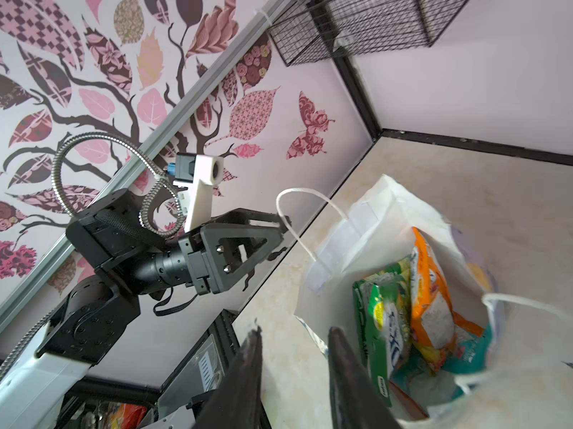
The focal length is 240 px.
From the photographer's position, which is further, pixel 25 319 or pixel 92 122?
pixel 25 319

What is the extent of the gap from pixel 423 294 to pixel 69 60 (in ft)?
2.16

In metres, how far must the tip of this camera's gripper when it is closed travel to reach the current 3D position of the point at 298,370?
0.50

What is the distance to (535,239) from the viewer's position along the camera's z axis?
386 mm

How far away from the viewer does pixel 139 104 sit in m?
0.49

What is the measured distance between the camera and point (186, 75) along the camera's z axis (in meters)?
0.51

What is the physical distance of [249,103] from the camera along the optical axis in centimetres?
59.0

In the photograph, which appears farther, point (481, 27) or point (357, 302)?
point (481, 27)

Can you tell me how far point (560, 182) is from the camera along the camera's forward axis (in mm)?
403

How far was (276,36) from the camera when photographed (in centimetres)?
54.3

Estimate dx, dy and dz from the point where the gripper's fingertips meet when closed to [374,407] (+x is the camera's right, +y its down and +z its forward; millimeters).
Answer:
(20, -2, -36)

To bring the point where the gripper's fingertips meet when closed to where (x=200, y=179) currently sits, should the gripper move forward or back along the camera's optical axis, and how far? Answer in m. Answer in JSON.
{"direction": "forward", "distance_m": 0.174}

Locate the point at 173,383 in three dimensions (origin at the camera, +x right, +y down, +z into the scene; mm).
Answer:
(-324, 457, 727)

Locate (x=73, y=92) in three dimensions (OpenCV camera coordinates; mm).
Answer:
(-389, -210, 442)

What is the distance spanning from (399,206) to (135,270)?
13.59 inches

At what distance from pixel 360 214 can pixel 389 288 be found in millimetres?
93

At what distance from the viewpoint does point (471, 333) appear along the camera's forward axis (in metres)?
0.33

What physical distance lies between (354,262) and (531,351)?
0.26 meters

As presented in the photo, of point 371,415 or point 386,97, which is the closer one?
point 371,415

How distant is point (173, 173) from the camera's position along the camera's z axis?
0.28 metres

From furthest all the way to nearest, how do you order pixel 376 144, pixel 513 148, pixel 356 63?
1. pixel 376 144
2. pixel 356 63
3. pixel 513 148

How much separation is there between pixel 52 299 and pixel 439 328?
74.1 centimetres

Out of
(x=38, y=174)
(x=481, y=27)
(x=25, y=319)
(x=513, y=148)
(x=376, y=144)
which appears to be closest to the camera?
(x=481, y=27)

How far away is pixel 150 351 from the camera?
2.316 ft

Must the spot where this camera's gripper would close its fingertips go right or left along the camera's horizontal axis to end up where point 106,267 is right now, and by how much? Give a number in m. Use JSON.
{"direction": "left", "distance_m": 0.198}

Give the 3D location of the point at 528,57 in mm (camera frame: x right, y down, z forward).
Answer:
(403, -245, 378)

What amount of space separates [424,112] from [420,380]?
571 mm
